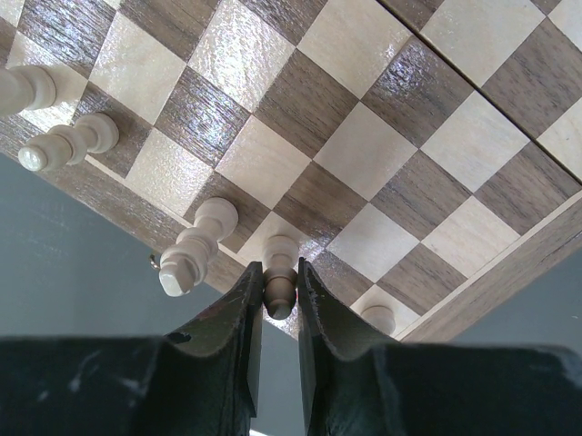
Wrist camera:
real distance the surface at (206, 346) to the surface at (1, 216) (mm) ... 210
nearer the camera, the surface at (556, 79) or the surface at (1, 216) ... surface at (556, 79)
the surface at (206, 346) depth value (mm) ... 66
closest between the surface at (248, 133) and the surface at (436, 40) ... surface at (436, 40)
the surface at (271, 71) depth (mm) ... 134
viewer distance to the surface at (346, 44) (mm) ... 127
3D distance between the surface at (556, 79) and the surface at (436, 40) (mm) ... 46
